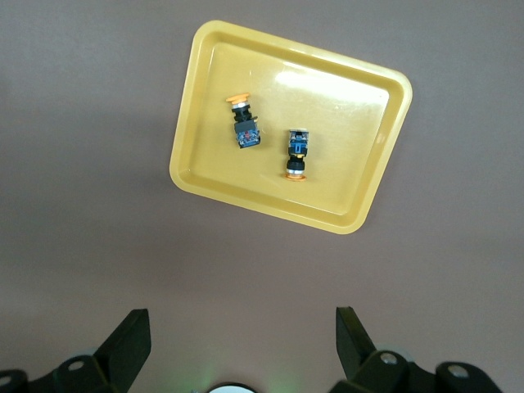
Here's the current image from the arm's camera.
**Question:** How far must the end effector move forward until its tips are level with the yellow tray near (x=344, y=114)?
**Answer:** Around 35.4 cm to go.

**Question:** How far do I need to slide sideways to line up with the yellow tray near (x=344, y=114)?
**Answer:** Estimate: 14.1 cm to the right.

